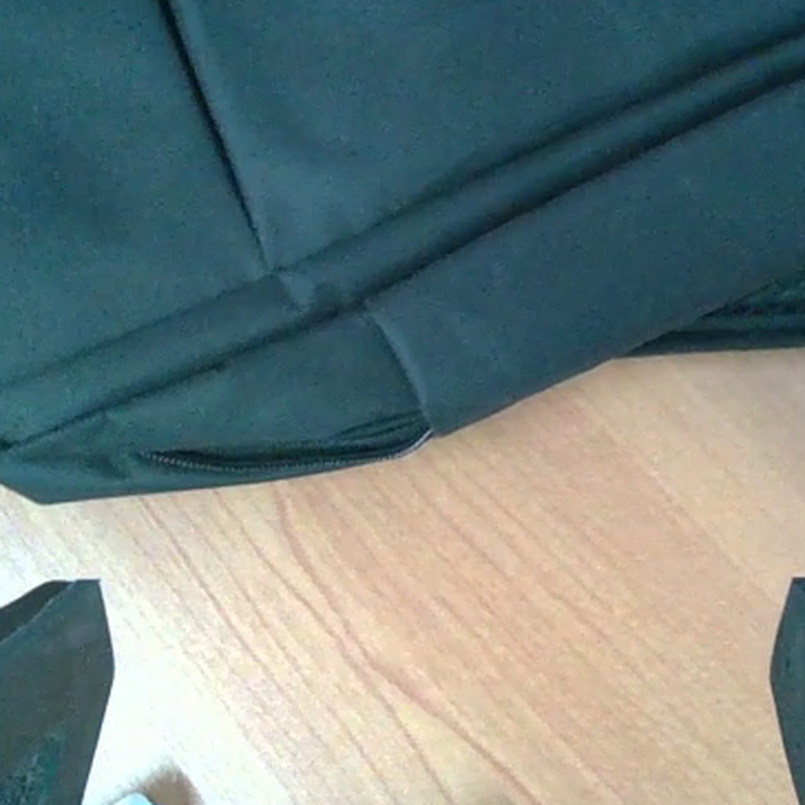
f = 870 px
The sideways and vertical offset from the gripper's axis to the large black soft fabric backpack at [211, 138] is 0.064 m left and 0.015 m up.
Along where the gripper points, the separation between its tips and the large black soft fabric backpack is 0.163 m.
